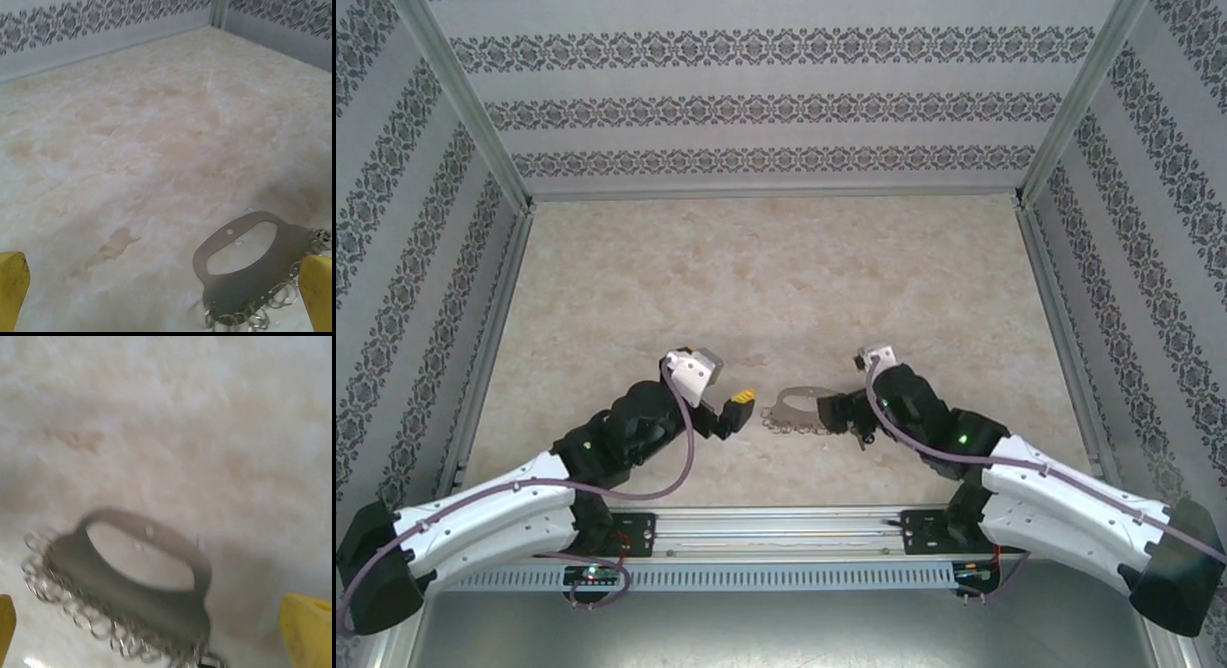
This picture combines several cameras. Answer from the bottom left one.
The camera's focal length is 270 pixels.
### Farther one, the chainmail scrubber at <152, 602> or pixel <125, 386>?
[A] pixel <125, 386>
[B] the chainmail scrubber at <152, 602>
[A] pixel <125, 386>

### Farther one, pixel <245, 636> or pixel <21, 496>?
[A] pixel <21, 496>
[B] pixel <245, 636>
[A] pixel <21, 496>

### Farther one, pixel <91, 588> or pixel <222, 451>?
[A] pixel <222, 451>
[B] pixel <91, 588>
[A] pixel <222, 451>

### Farther one, pixel <196, 622> or pixel <85, 487>?
[A] pixel <85, 487>
[B] pixel <196, 622>
[A] pixel <85, 487>

